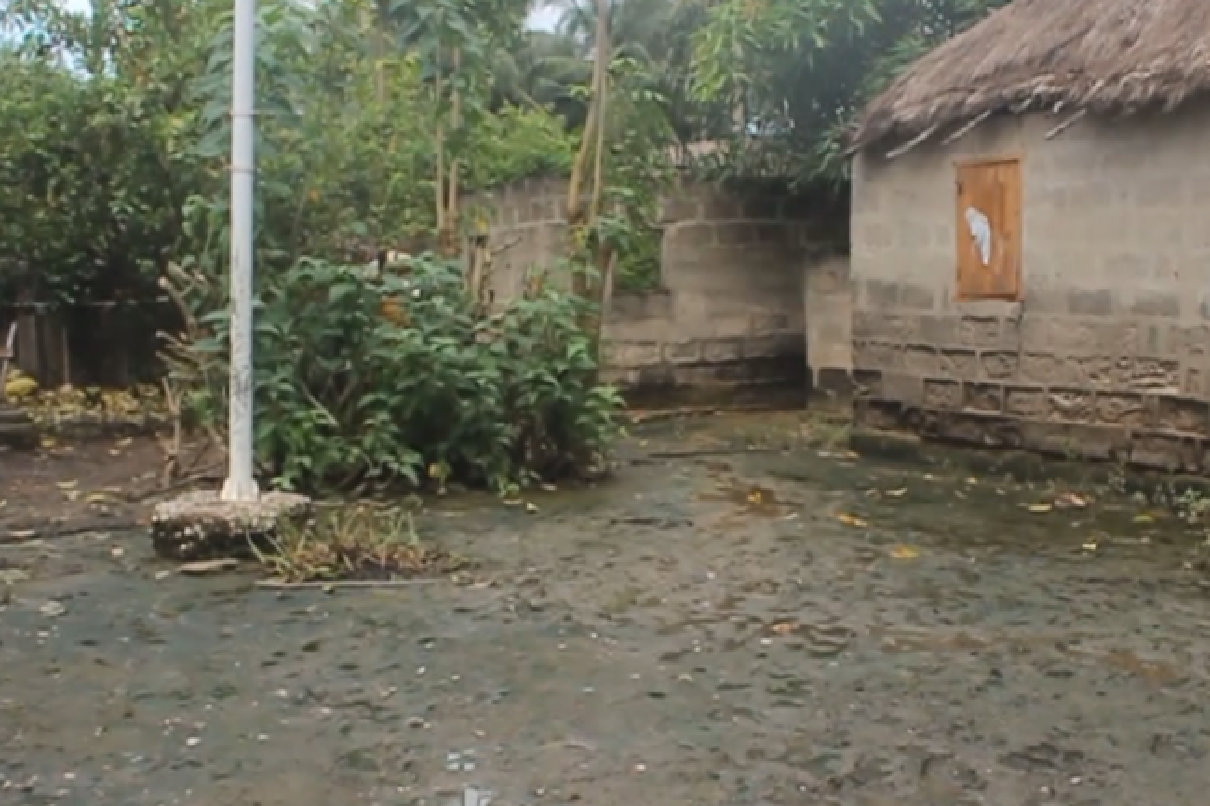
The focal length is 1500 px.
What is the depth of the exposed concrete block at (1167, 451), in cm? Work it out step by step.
Edge pixels: (1126, 451), (1199, 461)
Physical size ≈ 38.9 cm
Size in the image = √((1199 − 1126)² + (461 − 451)²) = 74 px
Distance = focal length × physical size / size in the image = 1500 × 38.9 / 74 = 788.5 cm
